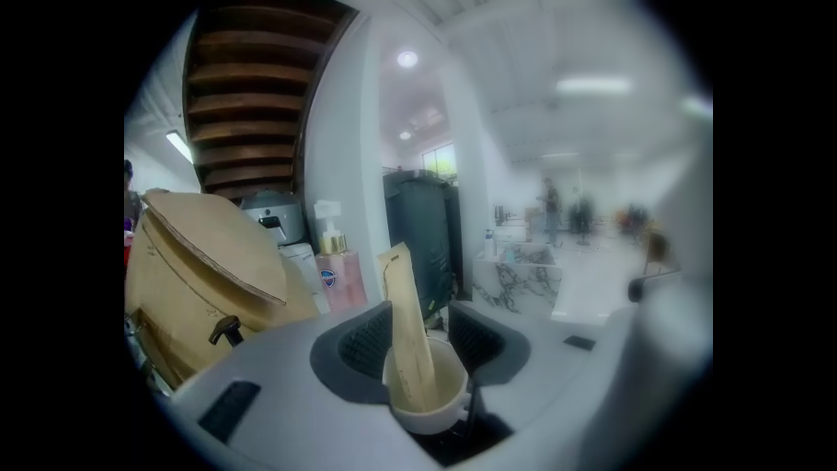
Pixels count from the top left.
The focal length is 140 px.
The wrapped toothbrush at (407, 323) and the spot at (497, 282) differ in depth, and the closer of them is the wrapped toothbrush at (407, 323).
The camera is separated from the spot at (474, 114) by 88.4 cm.
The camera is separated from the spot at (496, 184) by 504.4 cm.
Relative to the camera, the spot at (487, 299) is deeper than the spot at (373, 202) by 18.5 cm.
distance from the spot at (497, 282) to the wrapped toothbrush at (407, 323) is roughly 70.6 cm
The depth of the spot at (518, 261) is 90.4 cm.
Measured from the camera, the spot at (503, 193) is 497.1 cm away.
